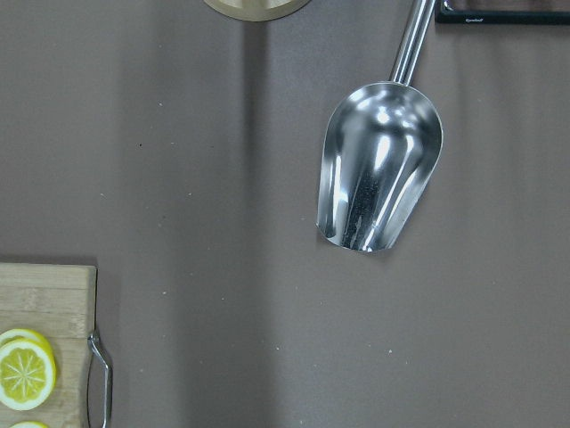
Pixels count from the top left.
(1) What's the z-distance of the steel scoop near 379,178 from the camera? (in mm) Roughly is fine. Digits only.
Solution: 358
(2) Compute the norm of the vector from the steel scoop near 379,178 to the point at 88,342. (in mm) Roughly is fine. Digits only.
Solution: 302
(3) Depth reading at the point at 36,102? (in mm) Roughly is fine. Digits only.
Solution: 405
(4) How far off is the point at 235,192 from whoever took this picture? (in mm) Roughly is fine. Digits only.
Solution: 392
(5) What distance is the point at 88,342 from the camera at? (in mm) Roughly is fine. Digits only.
Solution: 376
(6) What's the camera's distance to the point at 89,296? (in mm) Roughly is fine. Digits only.
Solution: 379
(7) what is distance of the point at 441,45 to the camera
(in mm) Roughly is fine. Digits only.
Solution: 388
(8) distance camera the point at 413,48
(in mm) Roughly is fine. Digits only.
Solution: 344
